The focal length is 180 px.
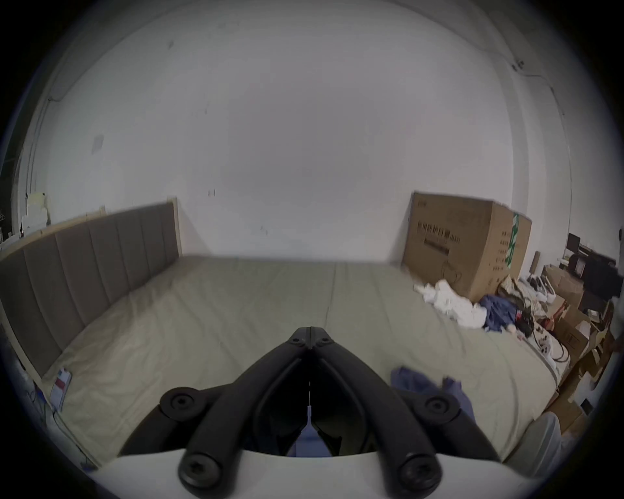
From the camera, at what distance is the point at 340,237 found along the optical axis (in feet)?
3.659

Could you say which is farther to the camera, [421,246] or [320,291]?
[421,246]

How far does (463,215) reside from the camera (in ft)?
2.121

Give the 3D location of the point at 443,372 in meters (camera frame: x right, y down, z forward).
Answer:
(0.349, 0.326, 0.338)

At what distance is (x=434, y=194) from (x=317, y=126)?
0.762m

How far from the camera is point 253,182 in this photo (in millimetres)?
978

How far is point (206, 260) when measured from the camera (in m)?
0.980

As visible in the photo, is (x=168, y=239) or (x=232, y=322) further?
(x=168, y=239)

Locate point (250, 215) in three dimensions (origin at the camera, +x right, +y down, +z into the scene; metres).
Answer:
(-0.363, -0.204, 1.033)

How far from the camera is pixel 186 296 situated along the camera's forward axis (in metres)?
0.604

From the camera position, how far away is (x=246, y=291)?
2.306ft

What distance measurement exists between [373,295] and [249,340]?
1.708 feet

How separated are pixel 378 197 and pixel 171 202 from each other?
4.206 feet

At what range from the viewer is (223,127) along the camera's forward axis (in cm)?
85.4

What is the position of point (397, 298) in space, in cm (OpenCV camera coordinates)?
(36.4, 20.7, 71.9)

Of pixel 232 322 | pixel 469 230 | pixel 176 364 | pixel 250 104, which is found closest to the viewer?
pixel 176 364

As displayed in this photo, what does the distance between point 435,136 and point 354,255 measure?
1.024 m

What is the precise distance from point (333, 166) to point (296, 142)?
9.88 inches

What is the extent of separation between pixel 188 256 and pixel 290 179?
2.662 feet

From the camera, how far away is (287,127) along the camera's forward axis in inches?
35.15

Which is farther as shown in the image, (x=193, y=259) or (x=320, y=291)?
(x=193, y=259)

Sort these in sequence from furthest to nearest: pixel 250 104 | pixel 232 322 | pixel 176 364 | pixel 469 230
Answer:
pixel 250 104
pixel 469 230
pixel 232 322
pixel 176 364

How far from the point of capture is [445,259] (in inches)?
30.15
